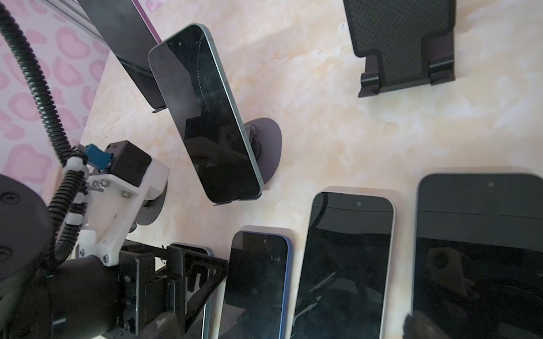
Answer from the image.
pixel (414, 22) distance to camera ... 16.8cm
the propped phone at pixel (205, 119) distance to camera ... 23.5cm
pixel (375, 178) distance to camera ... 20.3cm
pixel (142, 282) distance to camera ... 17.8cm
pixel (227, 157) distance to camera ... 23.9cm
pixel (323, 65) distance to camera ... 27.0cm
